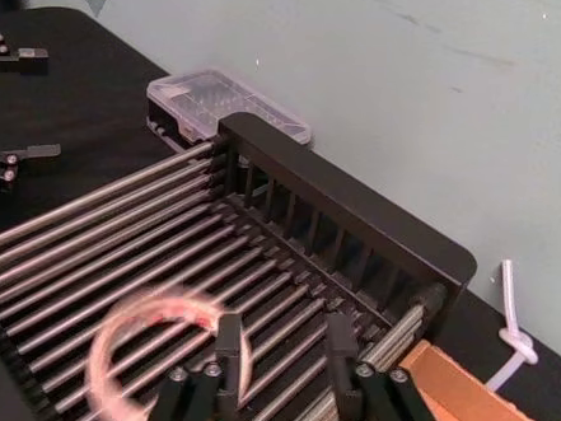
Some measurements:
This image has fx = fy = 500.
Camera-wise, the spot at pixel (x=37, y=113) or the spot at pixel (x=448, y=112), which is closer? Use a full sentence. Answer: When the spot at pixel (x=37, y=113) and the spot at pixel (x=448, y=112) are compared by distance to the camera, the closer is the spot at pixel (x=448, y=112).
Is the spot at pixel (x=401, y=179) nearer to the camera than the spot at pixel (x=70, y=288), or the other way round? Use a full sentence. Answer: Of the spot at pixel (x=401, y=179) and the spot at pixel (x=70, y=288), the one nearer the lens is the spot at pixel (x=70, y=288).
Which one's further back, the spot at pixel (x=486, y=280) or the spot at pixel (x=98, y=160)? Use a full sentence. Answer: From the camera's viewpoint, the farther of the spot at pixel (x=486, y=280) and the spot at pixel (x=98, y=160) is the spot at pixel (x=98, y=160).
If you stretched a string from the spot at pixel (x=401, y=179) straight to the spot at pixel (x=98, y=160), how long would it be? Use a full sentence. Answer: Going straight from the spot at pixel (x=401, y=179) to the spot at pixel (x=98, y=160) covers 28.1 cm.
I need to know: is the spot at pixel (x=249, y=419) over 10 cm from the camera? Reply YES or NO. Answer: YES
